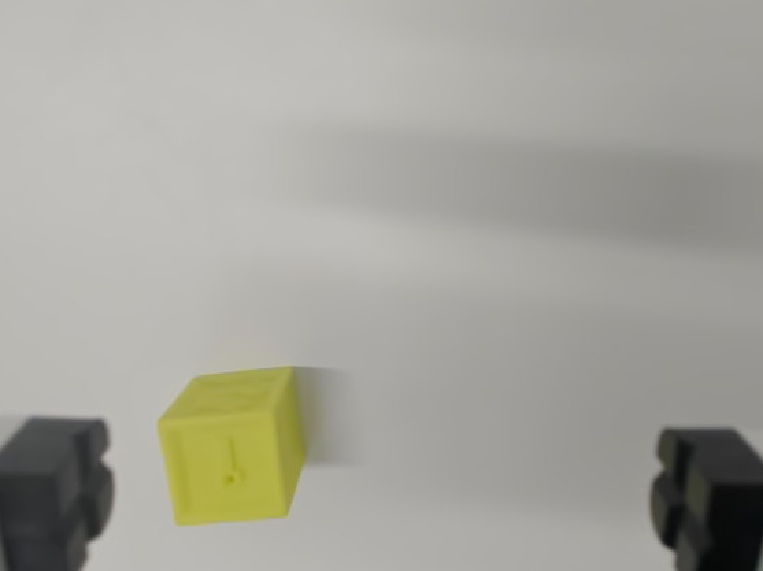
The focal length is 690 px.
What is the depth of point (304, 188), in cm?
34.6
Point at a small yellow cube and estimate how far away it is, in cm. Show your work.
Pixel: (230, 433)
Edge pixels: (224, 374), (240, 519)
Span in pixels = sqrt((240 - 224)**2 + (519 - 374)**2) = 146 px
True span ~ 7.1 cm
Distance = focal length * true span / span in pixels = 690 * 7.1 / 146 = 33.6 cm
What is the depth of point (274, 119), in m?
0.339
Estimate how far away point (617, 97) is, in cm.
33.5
